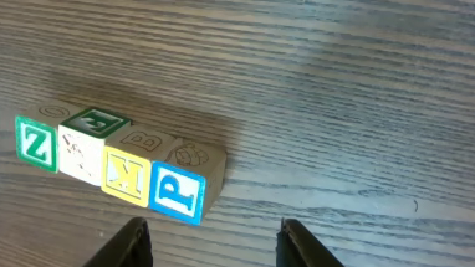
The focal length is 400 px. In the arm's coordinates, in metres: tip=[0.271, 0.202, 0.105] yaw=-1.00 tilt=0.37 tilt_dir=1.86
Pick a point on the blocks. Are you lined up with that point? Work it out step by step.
Blocks: at (111, 164)
Where the gripper would land: (295, 93)
Error right in the picture: about -0.089 m
Error up in the picture: about -0.041 m
Picture right, in the arm's axes = (cos(yaw), sin(yaw)) = (cos(-1.00), sin(-1.00)) = (0.540, -0.841)
Picture up, in the arm's axes = (-sin(yaw), cos(yaw)) = (0.841, 0.540)
Move = error right * picture right + error up * picture up = -0.089 * (0.540, -0.841) + (-0.041) * (0.841, 0.540) = (-0.083, 0.053) m
Goal = tip + move = (0.271, 0.202) + (-0.083, 0.053) = (0.188, 0.255) m
Distance to move = sqrt((-0.083)^2 + 0.053^2) = 0.098 m
Lined up (within 0.02 m)? 0.098 >= 0.02, so no
